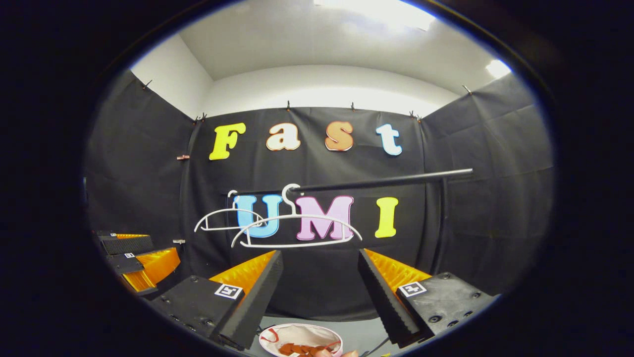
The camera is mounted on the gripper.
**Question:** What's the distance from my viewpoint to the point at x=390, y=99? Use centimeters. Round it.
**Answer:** Around 147 centimeters

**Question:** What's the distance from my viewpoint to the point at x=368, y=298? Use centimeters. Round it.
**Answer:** Around 85 centimeters

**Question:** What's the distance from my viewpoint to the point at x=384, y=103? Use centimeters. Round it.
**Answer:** Around 139 centimeters

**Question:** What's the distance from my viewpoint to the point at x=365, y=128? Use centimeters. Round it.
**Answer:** Around 109 centimeters

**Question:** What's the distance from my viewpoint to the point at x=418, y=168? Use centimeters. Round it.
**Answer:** Around 104 centimeters

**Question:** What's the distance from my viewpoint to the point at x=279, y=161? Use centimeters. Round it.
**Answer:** Around 100 centimeters

